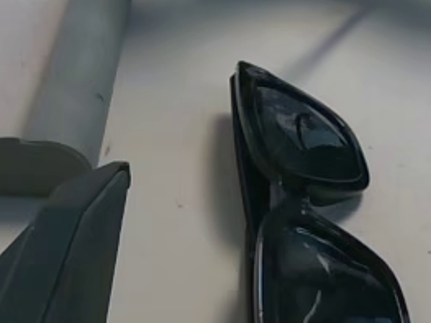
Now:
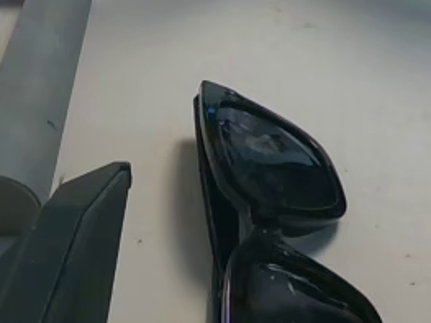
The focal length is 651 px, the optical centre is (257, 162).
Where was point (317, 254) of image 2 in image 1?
[342, 222]
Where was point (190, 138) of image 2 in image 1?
[227, 113]
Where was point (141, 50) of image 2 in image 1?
[181, 31]
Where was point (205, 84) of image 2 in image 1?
[241, 64]
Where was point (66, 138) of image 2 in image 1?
[112, 112]
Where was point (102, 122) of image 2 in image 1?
[145, 97]
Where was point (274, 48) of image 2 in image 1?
[306, 32]
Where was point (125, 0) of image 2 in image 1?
out of view
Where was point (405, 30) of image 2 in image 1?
out of view
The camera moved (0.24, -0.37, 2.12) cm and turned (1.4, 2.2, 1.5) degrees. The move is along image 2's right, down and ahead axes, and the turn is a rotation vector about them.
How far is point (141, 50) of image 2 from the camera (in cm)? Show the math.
Match in image 1: (181, 31)
Lens distortion: small
Without the rotation = (181, 31) rotated by (-1.4, -2.2, -1.5) degrees = (153, 49)
Disparity in x = 153 − 141 = 12 px
Pixels from centre = 153 − 257 = -104 px
Depth = (focal length × move right − pixels from centre × move ahead) / disparity = (651 × 0.24 − (-104) × 2.12) / 12 = (156.24 − (-220.48)) / 12 = 376.72 / 12 = 31.4 cm
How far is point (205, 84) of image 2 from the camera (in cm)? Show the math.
Match in image 1: (241, 64)
Lens distortion: small
Without the rotation = (241, 64) rotated by (-1.4, -2.2, -1.5) degrees = (214, 81)
Disparity in x = 214 − 205 = 9 px, too small to triangulate
Depth by eye ≈ 27.2 cm
